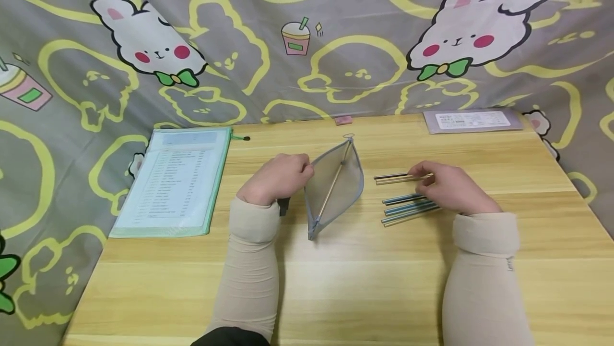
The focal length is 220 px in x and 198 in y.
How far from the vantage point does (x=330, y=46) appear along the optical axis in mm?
426

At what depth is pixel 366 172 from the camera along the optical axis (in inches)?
20.43

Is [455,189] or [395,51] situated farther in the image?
[395,51]

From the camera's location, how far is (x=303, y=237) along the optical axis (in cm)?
46.2

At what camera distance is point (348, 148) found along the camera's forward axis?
483 mm

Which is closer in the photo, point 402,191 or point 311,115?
point 402,191

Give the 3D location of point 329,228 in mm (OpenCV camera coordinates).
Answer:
(46, 126, 467)

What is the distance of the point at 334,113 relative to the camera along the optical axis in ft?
1.978

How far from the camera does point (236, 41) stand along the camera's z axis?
42.5cm

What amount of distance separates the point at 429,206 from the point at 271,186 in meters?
0.340

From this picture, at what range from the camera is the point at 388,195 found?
19.27 inches

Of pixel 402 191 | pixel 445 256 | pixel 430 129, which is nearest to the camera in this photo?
pixel 445 256

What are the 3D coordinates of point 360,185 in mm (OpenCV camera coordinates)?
(98, 23, 409)

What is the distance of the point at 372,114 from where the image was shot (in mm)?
606

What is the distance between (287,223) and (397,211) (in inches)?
9.27

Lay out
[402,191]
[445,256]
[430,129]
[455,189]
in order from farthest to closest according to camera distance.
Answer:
[430,129], [402,191], [445,256], [455,189]

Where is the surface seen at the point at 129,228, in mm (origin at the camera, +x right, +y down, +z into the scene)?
(-399, 136, 502)

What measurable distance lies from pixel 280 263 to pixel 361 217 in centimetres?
19.6

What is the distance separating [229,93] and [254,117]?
9.8cm

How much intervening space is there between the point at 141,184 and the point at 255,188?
423mm

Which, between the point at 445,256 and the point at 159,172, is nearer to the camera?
the point at 445,256

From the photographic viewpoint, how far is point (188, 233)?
48.6 centimetres

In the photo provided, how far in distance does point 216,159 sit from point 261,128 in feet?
0.520
